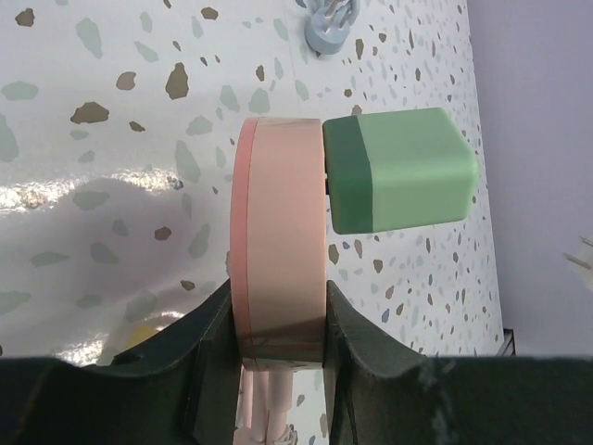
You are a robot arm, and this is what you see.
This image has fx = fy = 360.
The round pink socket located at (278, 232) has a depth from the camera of 10.2 cm.
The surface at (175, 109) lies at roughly 22.2 cm from the camera.
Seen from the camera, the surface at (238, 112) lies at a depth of 25.8 cm.
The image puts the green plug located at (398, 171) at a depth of 10.6 cm.
